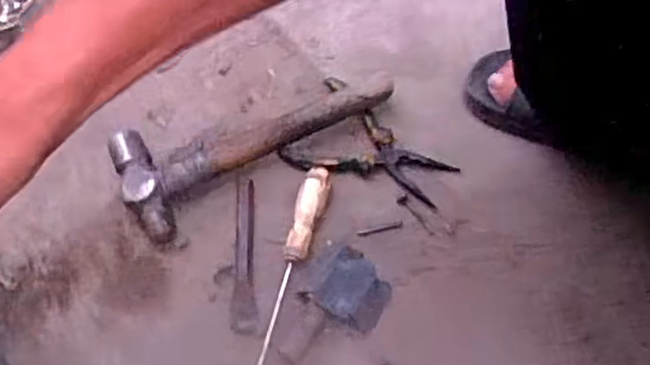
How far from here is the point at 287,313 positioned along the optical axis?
63.6cm

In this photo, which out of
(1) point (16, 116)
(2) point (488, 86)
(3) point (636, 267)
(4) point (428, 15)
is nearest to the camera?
(1) point (16, 116)

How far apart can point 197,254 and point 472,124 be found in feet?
1.10

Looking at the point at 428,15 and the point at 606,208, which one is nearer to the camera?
the point at 606,208

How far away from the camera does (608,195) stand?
674 mm

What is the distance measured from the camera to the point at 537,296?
0.65 meters

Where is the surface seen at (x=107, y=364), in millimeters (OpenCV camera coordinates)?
(-206, 172, 618)

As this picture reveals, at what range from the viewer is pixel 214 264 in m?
0.67

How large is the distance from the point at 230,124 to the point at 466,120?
0.874 feet

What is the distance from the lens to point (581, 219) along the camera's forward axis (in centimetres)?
67.2

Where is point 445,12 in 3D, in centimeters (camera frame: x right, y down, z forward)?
(15.1, -21.3, 82.2)

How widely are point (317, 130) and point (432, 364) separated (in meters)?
0.27

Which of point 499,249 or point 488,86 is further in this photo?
point 488,86

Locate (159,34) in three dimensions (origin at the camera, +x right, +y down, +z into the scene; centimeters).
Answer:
(-7.3, -6.5, 28.7)

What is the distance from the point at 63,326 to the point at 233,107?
295 millimetres

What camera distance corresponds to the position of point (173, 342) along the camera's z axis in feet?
2.07

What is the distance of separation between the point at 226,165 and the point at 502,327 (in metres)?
0.32

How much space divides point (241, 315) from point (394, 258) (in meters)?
0.16

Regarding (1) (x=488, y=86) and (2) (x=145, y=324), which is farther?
(1) (x=488, y=86)

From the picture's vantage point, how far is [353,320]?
637mm

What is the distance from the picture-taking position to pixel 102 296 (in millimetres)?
658

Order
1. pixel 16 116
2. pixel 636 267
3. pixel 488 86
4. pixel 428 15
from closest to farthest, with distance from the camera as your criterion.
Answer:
pixel 16 116
pixel 636 267
pixel 488 86
pixel 428 15

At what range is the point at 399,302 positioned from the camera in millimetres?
650
